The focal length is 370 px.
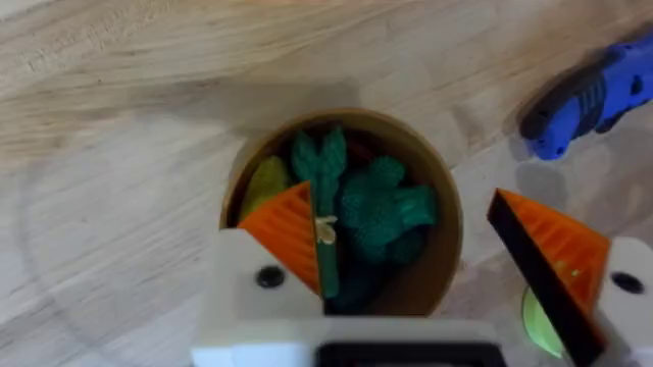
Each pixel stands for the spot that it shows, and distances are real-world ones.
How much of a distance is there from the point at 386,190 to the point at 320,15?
0.492 ft

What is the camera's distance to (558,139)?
301mm

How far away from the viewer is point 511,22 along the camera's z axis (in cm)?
32.3

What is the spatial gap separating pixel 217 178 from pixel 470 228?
220 mm

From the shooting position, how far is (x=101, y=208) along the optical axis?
10.49 inches

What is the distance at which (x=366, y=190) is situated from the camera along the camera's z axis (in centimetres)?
23.7

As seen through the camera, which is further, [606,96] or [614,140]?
[614,140]

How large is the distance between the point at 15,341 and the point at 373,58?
1.098 ft

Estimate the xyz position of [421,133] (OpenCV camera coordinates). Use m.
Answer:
(0.083, -0.046, 0.314)

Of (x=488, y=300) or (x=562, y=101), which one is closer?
(x=562, y=101)

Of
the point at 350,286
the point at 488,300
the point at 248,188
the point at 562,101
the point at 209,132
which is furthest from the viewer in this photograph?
the point at 488,300

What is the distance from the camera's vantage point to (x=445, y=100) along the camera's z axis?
315 millimetres

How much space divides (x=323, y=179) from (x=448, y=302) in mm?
185

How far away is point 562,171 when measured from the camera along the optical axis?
1.130 feet

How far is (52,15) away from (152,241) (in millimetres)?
168

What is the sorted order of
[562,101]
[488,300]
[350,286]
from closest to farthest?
[350,286]
[562,101]
[488,300]

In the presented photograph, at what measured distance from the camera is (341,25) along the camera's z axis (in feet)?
0.960

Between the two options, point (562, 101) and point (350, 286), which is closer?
point (350, 286)

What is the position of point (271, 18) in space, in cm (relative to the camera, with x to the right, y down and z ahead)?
(-3.9, -12.8, 28.1)

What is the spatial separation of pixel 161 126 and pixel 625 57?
378mm

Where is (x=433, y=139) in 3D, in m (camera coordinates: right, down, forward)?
(0.093, -0.041, 0.316)

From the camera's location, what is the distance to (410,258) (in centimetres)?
25.2

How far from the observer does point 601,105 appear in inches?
12.00
